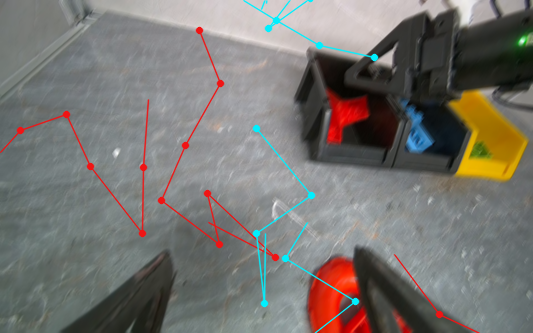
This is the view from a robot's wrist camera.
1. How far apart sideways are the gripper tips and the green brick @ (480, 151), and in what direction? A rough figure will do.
38 cm to the right, more or less.
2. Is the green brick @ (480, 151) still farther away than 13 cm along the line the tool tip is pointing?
Yep
